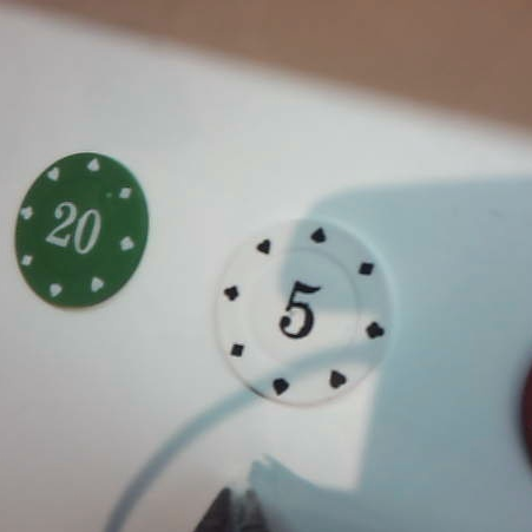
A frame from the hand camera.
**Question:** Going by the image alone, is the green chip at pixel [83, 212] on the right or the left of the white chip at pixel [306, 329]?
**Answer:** Left

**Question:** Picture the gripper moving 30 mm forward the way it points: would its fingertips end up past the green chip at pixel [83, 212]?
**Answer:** No

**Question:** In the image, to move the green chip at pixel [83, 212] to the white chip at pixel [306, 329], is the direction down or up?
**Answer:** Down

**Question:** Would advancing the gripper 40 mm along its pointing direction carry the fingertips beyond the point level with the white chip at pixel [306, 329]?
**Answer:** Yes

